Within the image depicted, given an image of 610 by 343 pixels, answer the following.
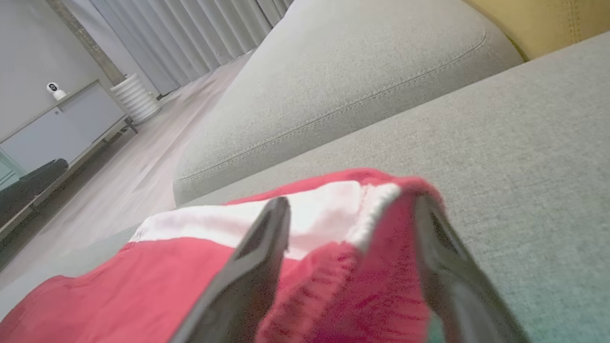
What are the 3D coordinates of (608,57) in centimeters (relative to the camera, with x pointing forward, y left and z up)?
(21.1, -19.4, 7.4)

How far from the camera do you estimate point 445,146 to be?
0.697ft

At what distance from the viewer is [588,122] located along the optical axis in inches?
6.56

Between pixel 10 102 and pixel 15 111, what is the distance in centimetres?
6.9

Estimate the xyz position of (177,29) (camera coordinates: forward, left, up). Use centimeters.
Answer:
(378.1, 125.6, 141.3)

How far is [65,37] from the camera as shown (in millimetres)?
3213

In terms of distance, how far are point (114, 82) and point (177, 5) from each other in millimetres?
966

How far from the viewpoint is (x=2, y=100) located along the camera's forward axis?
2573 mm

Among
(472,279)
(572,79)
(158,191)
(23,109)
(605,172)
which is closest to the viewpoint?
(472,279)

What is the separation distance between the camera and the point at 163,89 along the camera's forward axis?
13.678 ft

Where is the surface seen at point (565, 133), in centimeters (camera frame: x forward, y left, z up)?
(16.9, -13.1, 1.9)

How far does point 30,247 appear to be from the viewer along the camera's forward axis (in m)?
2.032

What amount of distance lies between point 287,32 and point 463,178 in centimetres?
85.7

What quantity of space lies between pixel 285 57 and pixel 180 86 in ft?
12.236

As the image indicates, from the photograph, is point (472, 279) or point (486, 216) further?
point (486, 216)

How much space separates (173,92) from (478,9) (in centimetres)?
380.6

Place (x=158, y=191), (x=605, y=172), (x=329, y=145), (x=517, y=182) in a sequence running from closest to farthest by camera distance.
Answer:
(x=605, y=172) < (x=517, y=182) < (x=329, y=145) < (x=158, y=191)

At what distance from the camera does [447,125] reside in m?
0.237

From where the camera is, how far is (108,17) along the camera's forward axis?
382.9 centimetres

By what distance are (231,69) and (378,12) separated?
117.13 inches

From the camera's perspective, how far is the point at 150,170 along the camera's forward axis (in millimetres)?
2046

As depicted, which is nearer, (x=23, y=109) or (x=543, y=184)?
(x=543, y=184)
